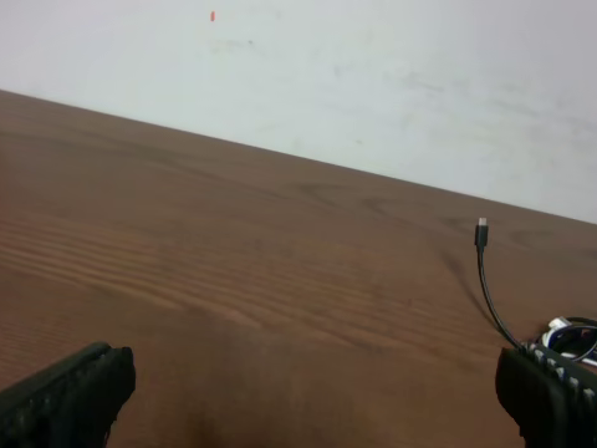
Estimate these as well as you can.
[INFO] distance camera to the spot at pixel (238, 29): 21 inches
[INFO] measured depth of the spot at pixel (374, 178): 24 inches
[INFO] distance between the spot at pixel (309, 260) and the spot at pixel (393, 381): 6 inches
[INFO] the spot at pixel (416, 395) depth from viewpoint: 11 inches
